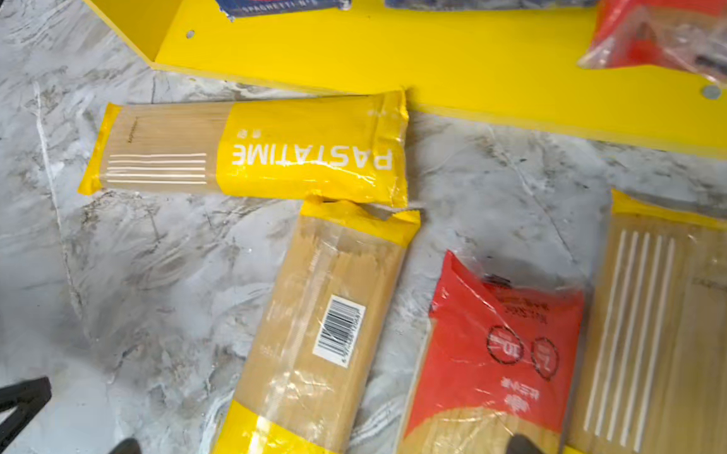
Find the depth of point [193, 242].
354 mm
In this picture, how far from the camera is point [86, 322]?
354 mm
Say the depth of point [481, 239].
302 mm
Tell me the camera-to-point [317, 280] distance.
292 mm
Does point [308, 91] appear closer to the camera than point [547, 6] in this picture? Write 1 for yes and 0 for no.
0
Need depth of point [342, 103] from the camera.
330 mm
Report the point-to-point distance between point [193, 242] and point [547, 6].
300 mm
